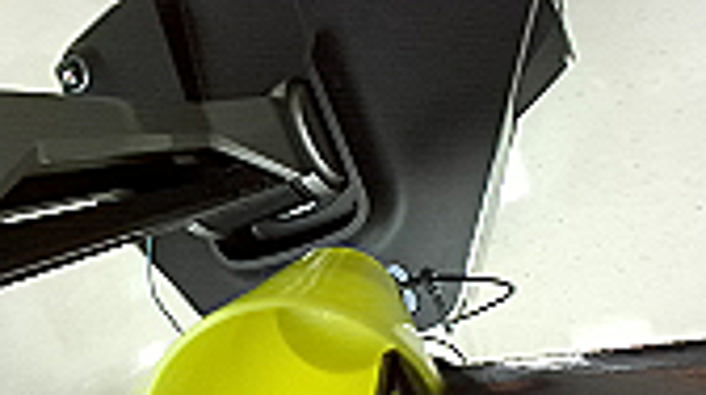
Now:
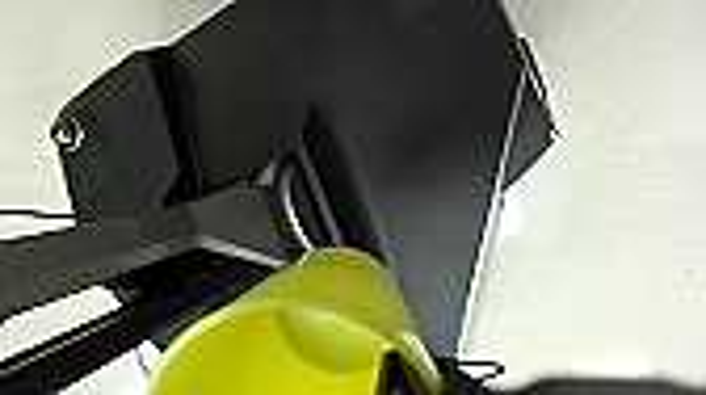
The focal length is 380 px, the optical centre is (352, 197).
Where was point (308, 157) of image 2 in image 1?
[317, 76]
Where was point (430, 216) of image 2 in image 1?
[441, 136]
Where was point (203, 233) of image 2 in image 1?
[215, 133]
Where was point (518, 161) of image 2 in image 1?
[531, 86]
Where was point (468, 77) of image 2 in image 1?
out of view
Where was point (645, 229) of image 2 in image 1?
[655, 166]
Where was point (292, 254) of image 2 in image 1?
[305, 167]
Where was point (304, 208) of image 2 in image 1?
[315, 127]
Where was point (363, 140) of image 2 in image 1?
[373, 62]
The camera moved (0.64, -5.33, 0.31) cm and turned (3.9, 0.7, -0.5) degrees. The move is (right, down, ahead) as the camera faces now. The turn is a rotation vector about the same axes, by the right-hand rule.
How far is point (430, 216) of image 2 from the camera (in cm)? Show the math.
In image 1: (441, 136)
Lens distortion: small
With the camera's turn undone = (441, 136) rotated by (-3.9, -0.7, 0.5) degrees = (436, 163)
Disparity in y = 163 - 216 = -53 px
Pixels from centre = 163 - 197 = -34 px
Depth = (focal length * move down - pixels from centre * move ahead) / disparity = (380 * (-5.33) - (-34) * 0.31) / (-53) = (-2025.4 - (-10.54)) / (-53) = -2014.86 / (-53) = 38.0 cm
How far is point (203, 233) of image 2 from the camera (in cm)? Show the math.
In image 1: (215, 133)
Lens distortion: small
With the camera's turn undone = (215, 133) rotated by (-3.9, -0.7, 0.5) degrees = (211, 158)
Disparity in y = 158 - 233 = -75 px
Pixels from centre = 158 - 197 = -39 px
Depth = (focal length * move down - pixels from centre * move ahead) / disparity = (380 * (-5.33) - (-39) * 0.31) / (-75) = (-2025.4 - (-12.09)) / (-75) = -2013.31 / (-75) = 26.8 cm
